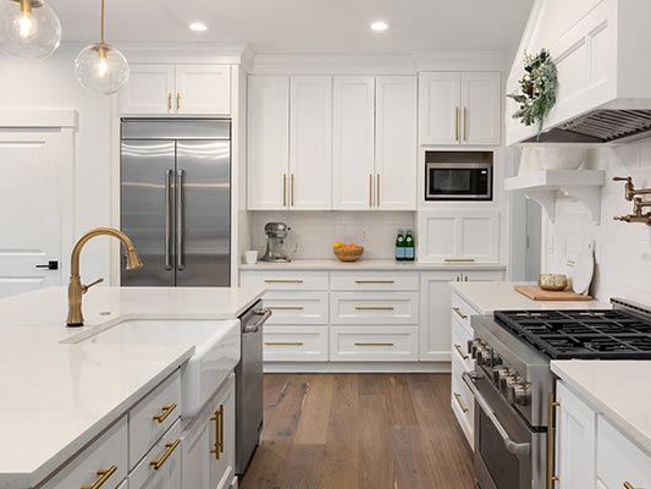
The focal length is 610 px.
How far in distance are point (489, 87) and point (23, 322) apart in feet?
13.0

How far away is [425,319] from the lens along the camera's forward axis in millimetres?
4965

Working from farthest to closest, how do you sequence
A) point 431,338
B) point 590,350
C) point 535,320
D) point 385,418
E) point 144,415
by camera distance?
point 431,338, point 385,418, point 535,320, point 590,350, point 144,415

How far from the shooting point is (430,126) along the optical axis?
198 inches

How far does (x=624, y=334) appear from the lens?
79.0 inches

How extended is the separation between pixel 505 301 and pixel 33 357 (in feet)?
6.69

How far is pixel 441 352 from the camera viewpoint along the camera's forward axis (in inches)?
196

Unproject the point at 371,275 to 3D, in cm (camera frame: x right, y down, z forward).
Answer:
(38, 26, 498)

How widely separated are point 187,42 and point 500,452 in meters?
3.97

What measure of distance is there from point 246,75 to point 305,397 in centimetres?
269

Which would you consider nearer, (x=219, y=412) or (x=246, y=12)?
(x=219, y=412)

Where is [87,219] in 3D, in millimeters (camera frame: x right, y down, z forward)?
(-1902, -201, 5003)

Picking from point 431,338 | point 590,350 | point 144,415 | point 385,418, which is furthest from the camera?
point 431,338

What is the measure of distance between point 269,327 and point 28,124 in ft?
8.17

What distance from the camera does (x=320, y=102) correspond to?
517cm

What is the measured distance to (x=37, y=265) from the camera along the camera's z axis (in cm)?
504

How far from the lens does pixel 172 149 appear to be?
4971mm

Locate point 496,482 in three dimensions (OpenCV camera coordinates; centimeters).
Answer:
(64, 89, 224)

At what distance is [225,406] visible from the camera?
8.29 feet

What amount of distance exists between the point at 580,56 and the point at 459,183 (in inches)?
122

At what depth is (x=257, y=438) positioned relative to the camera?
3351 millimetres

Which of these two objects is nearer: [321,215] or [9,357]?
[9,357]

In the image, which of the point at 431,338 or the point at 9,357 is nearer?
the point at 9,357
